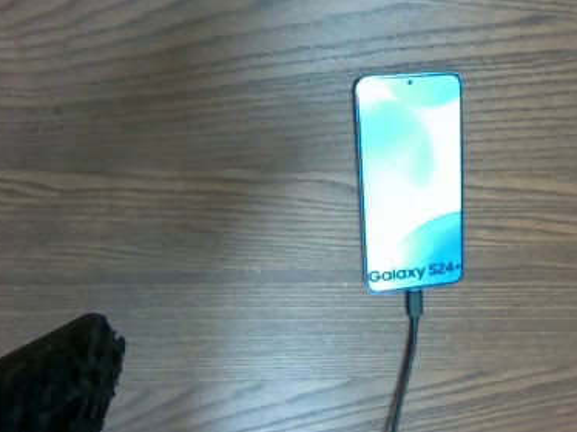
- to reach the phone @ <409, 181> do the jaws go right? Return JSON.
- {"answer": true}
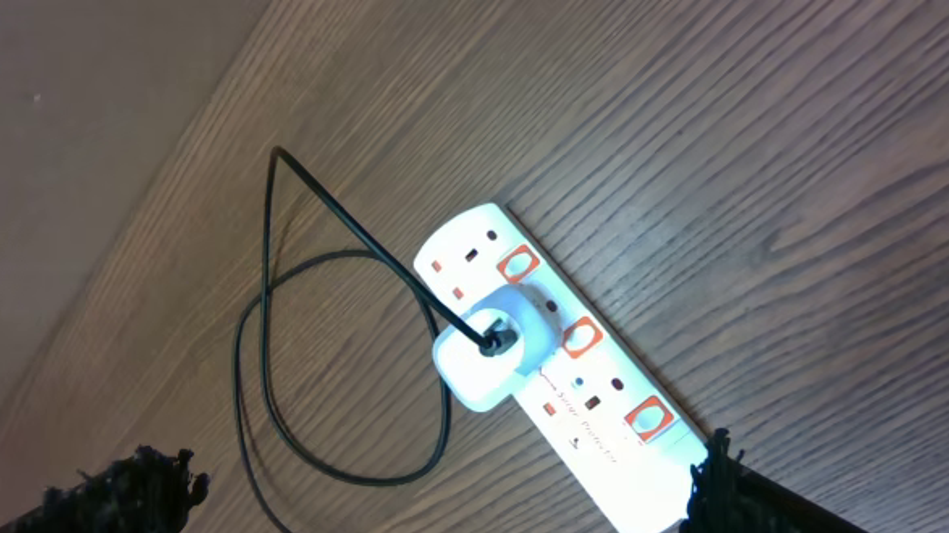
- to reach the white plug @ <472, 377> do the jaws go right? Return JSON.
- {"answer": true}
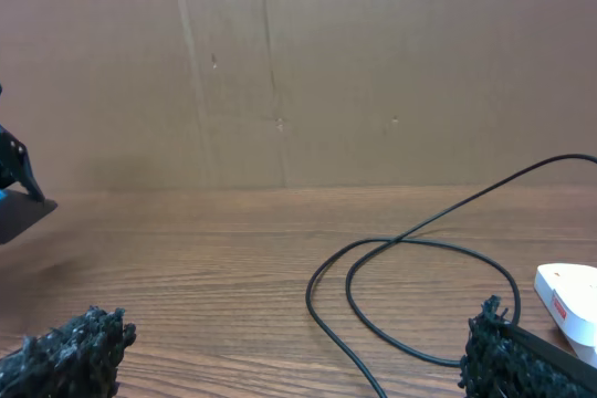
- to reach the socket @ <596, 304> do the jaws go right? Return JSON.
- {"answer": true}
